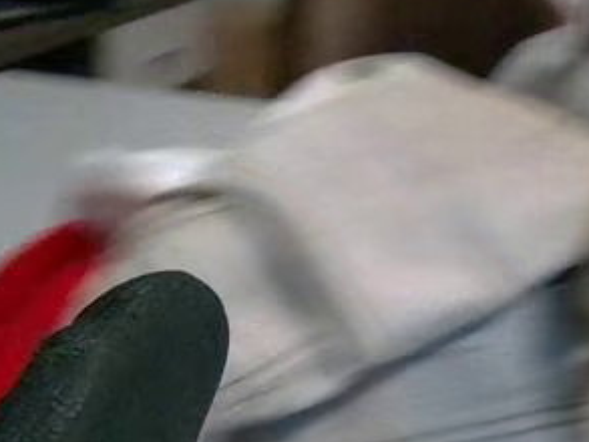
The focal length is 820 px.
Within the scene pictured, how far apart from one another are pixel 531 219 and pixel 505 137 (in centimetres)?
5.7

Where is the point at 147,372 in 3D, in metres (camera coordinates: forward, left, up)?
(0.082, 0.014, -0.015)

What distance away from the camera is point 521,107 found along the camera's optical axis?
36.9 cm

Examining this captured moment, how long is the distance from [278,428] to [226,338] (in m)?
0.158

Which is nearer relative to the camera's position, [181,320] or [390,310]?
[181,320]

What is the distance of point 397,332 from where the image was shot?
0.871 ft

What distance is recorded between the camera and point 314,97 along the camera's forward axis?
39.8cm

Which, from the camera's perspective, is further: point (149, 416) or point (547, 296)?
point (547, 296)

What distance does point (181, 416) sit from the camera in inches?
3.56

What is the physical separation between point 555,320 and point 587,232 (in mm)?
38

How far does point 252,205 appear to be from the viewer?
29.9 centimetres

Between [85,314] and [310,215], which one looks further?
[310,215]

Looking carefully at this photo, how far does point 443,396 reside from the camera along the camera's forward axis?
283 millimetres

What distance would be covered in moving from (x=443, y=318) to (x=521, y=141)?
10.8cm

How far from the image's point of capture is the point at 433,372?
0.275 meters

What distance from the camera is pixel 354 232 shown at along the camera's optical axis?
11.55 inches

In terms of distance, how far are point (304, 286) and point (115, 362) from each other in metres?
0.199

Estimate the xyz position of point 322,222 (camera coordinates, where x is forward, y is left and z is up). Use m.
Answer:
(0.296, -0.011, -0.001)

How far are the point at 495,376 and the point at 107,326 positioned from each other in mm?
222

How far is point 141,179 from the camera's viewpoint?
0.347 meters

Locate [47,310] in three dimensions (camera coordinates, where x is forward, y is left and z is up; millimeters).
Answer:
(338, 95, -35)
